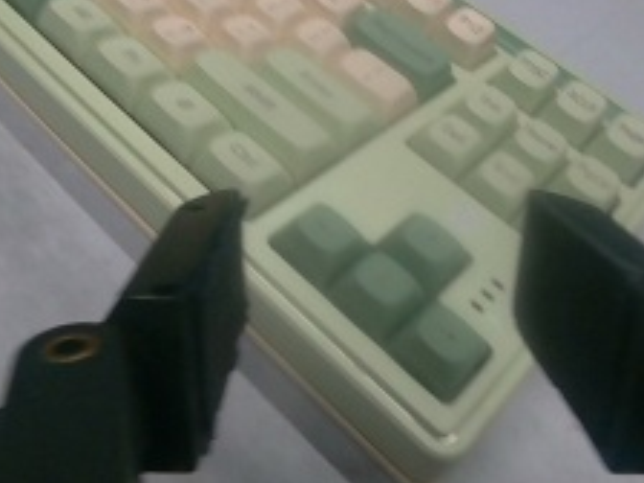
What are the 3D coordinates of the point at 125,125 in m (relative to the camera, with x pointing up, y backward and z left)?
(0.032, -0.168, 0.053)

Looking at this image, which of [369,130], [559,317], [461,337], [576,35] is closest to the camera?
[559,317]

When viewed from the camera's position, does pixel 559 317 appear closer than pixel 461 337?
Yes

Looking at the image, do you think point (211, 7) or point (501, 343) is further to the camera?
point (211, 7)

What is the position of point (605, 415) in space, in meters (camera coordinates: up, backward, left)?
(-0.022, -0.080, -0.037)

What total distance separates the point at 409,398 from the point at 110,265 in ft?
0.276

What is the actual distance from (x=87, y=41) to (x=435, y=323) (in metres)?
0.125

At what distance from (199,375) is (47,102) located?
12.9 cm

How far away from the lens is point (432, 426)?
0.448 ft

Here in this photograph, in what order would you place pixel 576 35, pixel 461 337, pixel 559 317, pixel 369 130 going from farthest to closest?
pixel 576 35 → pixel 369 130 → pixel 461 337 → pixel 559 317

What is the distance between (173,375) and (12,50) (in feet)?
0.473

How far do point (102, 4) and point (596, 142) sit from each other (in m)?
0.162

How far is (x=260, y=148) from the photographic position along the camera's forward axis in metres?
0.165

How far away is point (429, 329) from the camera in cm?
14.2

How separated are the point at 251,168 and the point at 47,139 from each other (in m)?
0.070

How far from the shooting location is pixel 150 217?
16.7 centimetres

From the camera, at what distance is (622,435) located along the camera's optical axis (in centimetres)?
7.9

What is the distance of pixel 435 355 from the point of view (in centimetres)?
13.9

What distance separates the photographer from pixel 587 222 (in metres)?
0.090

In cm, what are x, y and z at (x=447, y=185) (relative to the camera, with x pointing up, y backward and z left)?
(1.6, -17.9, -3.6)

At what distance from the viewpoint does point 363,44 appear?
8.05 inches

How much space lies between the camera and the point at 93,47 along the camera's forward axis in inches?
7.03
